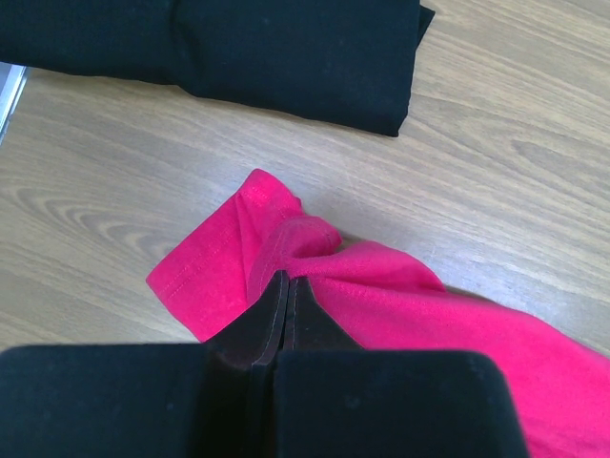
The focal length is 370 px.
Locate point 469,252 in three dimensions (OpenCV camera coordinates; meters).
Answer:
(0.121, 0.014, 0.279)

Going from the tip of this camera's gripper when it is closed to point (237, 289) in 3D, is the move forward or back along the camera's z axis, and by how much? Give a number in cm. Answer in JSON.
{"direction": "forward", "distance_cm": 11.1}

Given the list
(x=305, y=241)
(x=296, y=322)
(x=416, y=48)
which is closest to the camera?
(x=296, y=322)

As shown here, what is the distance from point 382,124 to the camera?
25.9cm

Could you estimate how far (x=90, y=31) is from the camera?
219mm

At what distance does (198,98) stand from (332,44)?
106 mm

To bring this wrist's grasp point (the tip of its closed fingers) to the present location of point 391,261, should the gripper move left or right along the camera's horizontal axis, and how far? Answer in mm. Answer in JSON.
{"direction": "right", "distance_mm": 54}

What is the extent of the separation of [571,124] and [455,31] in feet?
0.368

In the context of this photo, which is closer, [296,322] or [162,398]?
[162,398]

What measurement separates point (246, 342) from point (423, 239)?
223mm

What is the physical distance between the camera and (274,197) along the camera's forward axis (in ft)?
0.874

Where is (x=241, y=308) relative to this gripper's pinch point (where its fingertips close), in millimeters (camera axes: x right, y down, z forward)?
(-39, 33, 110)

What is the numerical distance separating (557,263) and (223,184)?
0.258 meters

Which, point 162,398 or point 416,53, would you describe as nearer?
point 162,398

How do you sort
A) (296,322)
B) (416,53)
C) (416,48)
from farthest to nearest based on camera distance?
(416,53), (416,48), (296,322)

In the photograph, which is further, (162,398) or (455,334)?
(455,334)

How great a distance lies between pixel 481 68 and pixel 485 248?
0.135 meters

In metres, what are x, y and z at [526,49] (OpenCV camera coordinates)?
(0.164, -0.138, 0.276)

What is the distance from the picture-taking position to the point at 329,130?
0.276 meters

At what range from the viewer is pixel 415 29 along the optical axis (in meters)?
0.247

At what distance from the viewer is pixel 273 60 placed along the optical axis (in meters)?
0.230

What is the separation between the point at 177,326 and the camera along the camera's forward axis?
27.8 cm

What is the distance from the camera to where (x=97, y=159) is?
27.5 centimetres

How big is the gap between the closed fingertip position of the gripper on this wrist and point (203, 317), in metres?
0.136

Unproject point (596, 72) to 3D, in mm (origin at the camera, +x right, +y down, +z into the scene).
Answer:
(216, -120, 277)

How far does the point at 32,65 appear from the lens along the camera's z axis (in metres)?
0.231

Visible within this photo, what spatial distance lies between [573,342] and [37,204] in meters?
0.413
